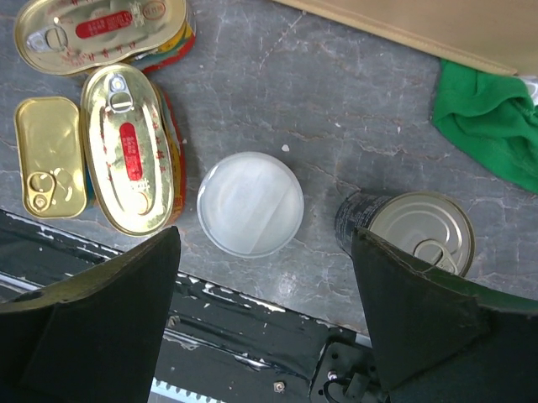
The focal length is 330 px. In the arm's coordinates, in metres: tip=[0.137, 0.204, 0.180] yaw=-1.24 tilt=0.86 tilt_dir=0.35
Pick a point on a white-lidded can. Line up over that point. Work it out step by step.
White-lidded can: pixel (250, 204)
Spot straight below the gripper: (267, 227)
Offset right in the picture ≈ -0.010 m
Offset up in the picture ≈ 0.014 m
Picture right, in the arm's axes = (cos(yaw), sin(yaw)) = (cos(-1.24), sin(-1.24)) = (0.325, -0.946)
Picture up, in the arm's axes = (-sin(yaw), cos(yaw)) = (0.946, 0.325)
Move = offset right · picture right + offset up · picture up = -0.010 · (0.325, -0.946) + 0.014 · (0.946, 0.325) = (0.010, 0.014) m
New position = tip + move = (0.137, 0.204) + (0.010, 0.014) = (0.147, 0.218) m
Distance to move = √(0.010² + 0.014²) = 0.017 m
Lined up to begin with (within 0.02 m)? 0.017 < 0.02, so yes
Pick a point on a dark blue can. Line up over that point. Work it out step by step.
Dark blue can: pixel (412, 231)
Spot straight below the gripper: (267, 227)
Offset right in the picture ≈ 0.097 m
Offset up in the picture ≈ -0.005 m
Picture right, in the arm's axes = (cos(yaw), sin(yaw)) = (cos(-1.24), sin(-1.24)) = (0.325, -0.946)
Picture up, in the arm's axes = (-sin(yaw), cos(yaw)) = (0.946, 0.325)
Move = offset right · picture right + offset up · picture up = 0.097 · (0.325, -0.946) + (-0.005) · (0.946, 0.325) = (0.027, -0.093) m
New position = tip + move = (0.137, 0.204) + (0.027, -0.093) = (0.164, 0.111) m
Distance to move = √(0.027² + (-0.093)²) = 0.097 m
Lined up to begin with (within 0.02 m)? 0.097 ≥ 0.02, so no
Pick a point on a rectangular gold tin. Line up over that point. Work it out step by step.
Rectangular gold tin: pixel (49, 155)
Spot straight below the gripper: (267, 227)
Offset right in the picture ≈ -0.185 m
Offset up in the picture ≈ 0.053 m
Picture right, in the arm's axes = (cos(yaw), sin(yaw)) = (cos(-1.24), sin(-1.24)) = (0.325, -0.946)
Picture up, in the arm's axes = (-sin(yaw), cos(yaw)) = (0.946, 0.325)
Move = offset right · picture right + offset up · picture up = -0.185 · (0.325, -0.946) + 0.053 · (0.946, 0.325) = (-0.010, 0.192) m
New position = tip + move = (0.137, 0.204) + (-0.010, 0.192) = (0.127, 0.396) m
Distance to move = √((-0.010)² + 0.192²) = 0.192 m
Lined up to begin with (within 0.02 m)? 0.192 ≥ 0.02, so no
